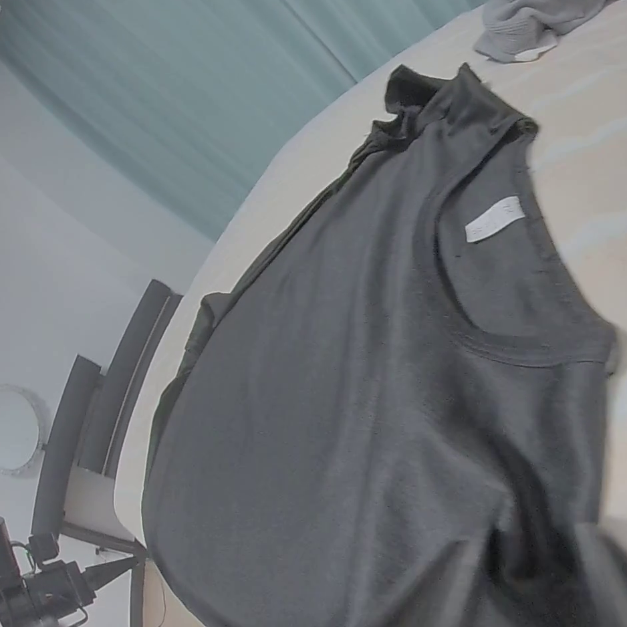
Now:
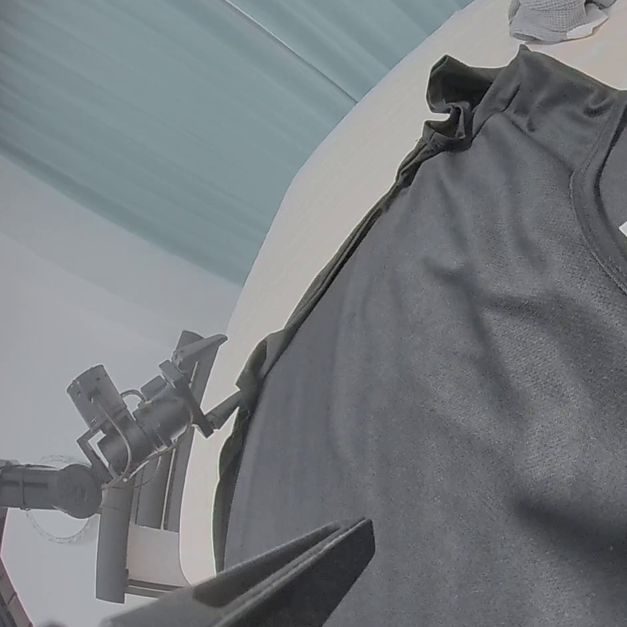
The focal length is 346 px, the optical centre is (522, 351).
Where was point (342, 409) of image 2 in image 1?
[258, 354]
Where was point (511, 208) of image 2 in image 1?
[407, 204]
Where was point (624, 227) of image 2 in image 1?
[469, 226]
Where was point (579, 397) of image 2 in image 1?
[393, 350]
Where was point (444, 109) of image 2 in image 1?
[395, 111]
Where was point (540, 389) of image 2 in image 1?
[374, 343]
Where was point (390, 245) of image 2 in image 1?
[326, 224]
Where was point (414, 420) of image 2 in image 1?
[299, 363]
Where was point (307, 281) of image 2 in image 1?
[264, 246]
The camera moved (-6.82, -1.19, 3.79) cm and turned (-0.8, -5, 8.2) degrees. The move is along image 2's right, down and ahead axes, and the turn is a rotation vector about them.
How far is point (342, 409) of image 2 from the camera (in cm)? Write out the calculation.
Same point in image 1: (258, 354)
Lens distortion: too large to triangulate
Estimated depth ≈ 22.6 cm
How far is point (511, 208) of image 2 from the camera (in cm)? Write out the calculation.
Same point in image 1: (407, 204)
Lens distortion: too large to triangulate
Estimated depth ≈ 19.1 cm
